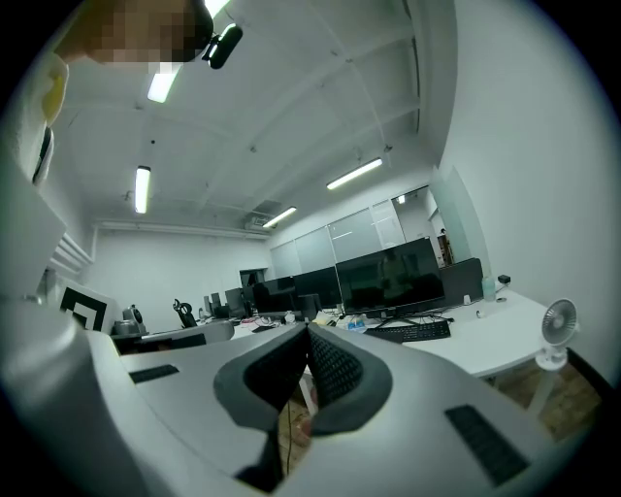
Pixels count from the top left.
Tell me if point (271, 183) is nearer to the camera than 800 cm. yes
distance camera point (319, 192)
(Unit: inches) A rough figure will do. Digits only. 155
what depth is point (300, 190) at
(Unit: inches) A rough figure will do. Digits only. 165
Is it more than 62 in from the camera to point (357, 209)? yes
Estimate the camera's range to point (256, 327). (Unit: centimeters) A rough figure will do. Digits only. 134
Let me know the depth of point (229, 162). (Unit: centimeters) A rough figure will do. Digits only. 219
